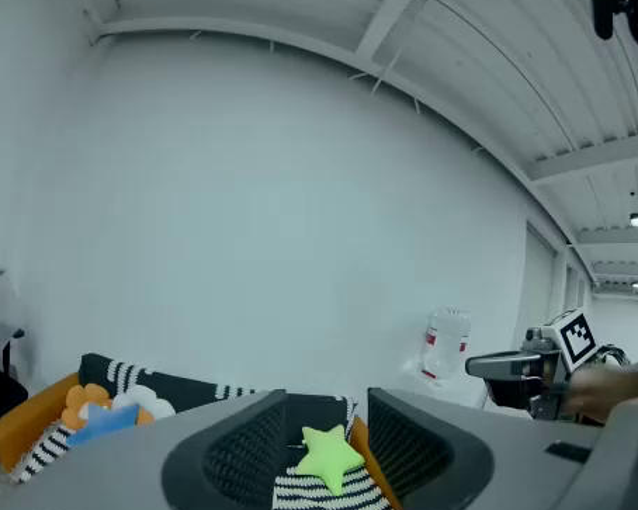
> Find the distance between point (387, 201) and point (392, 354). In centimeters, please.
100.0 cm
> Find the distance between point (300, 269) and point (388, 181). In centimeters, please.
82.5 cm
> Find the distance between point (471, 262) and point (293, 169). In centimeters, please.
152.7 cm
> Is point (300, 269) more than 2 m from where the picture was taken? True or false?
False
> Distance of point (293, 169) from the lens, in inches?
47.0 in
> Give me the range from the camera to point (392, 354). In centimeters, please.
123.4 cm
